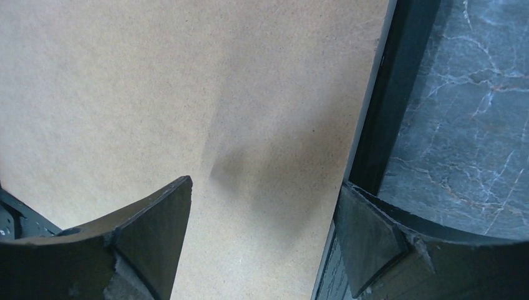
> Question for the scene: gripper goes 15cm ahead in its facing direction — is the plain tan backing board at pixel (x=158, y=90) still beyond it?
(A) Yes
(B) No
B
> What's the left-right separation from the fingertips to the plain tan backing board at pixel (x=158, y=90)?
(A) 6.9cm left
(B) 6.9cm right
A
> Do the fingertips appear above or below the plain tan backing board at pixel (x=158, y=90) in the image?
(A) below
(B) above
A
